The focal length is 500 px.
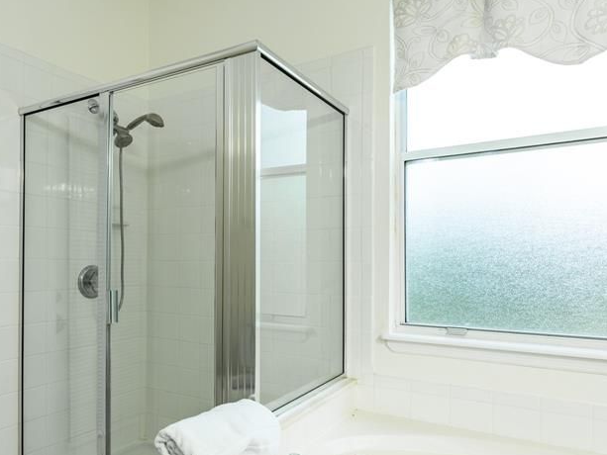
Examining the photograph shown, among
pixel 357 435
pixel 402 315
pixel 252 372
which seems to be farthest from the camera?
pixel 402 315

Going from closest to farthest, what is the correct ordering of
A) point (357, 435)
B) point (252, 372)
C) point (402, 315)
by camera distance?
point (252, 372)
point (357, 435)
point (402, 315)

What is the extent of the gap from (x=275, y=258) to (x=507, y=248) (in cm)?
97

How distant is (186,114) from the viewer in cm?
168

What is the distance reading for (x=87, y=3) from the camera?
2.46 metres

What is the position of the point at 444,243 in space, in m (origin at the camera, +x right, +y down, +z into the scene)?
(0.57, 0.07, 2.18)

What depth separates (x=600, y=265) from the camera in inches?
76.4

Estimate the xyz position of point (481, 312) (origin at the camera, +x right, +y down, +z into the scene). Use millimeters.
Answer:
(702, 346, 2113)

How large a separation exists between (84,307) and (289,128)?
105 centimetres

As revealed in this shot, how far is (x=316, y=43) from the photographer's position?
2396mm

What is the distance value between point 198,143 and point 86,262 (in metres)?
0.69

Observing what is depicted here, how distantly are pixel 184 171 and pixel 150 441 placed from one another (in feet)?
3.22

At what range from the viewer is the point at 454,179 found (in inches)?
86.4

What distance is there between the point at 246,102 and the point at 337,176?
724 mm

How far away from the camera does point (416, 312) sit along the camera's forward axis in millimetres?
2211

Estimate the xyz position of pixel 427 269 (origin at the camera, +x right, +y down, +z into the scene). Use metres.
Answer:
(0.51, 0.18, 2.21)

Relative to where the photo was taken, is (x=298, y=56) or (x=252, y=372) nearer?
(x=252, y=372)

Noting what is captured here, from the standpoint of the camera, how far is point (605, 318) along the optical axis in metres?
1.93

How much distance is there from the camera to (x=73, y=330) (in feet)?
6.21

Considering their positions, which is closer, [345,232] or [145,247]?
[145,247]

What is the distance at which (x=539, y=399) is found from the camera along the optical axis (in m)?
1.92

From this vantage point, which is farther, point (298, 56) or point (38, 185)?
point (298, 56)

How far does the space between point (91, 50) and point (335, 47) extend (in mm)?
1225
